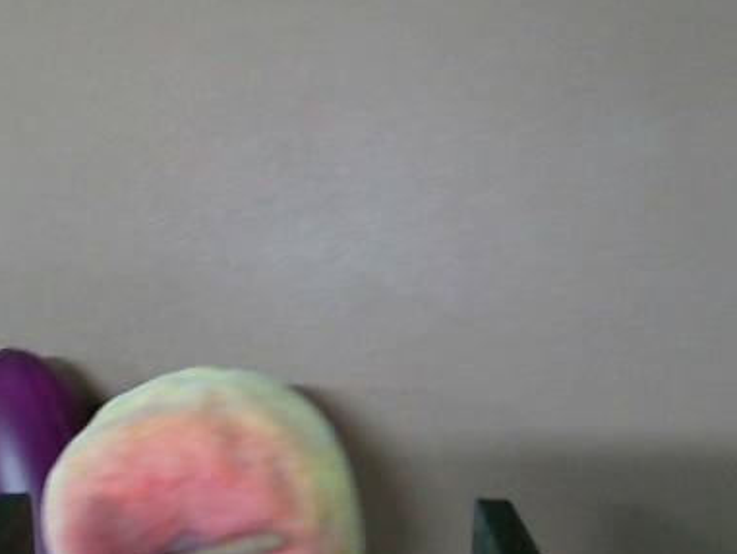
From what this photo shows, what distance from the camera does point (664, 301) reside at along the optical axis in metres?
0.210

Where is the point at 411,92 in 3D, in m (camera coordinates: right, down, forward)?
(0.013, -0.057, 0.228)

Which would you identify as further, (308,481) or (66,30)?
(66,30)

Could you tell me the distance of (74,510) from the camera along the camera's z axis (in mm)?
166

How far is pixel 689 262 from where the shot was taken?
8.26 inches

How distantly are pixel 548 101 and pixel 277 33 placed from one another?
0.289ft

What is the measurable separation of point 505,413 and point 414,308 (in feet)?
0.127

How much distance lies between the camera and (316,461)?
17.8cm

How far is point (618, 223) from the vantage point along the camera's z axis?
8.43 inches

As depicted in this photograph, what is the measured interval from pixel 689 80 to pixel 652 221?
0.135 feet

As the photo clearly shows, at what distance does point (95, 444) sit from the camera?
171mm

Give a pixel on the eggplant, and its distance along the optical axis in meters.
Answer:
(10, 434), 0.209 meters

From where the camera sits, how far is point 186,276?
9.37 inches

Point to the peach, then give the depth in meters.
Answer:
[204,531], 0.164 meters

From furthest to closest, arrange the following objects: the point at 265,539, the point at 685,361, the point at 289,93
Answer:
the point at 289,93 → the point at 685,361 → the point at 265,539

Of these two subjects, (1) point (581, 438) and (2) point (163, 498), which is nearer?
(2) point (163, 498)

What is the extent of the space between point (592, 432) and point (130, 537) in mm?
124

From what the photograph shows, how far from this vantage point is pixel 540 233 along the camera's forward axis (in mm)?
218

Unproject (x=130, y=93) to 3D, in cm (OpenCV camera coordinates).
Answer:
(-8.1, -6.2, 24.7)
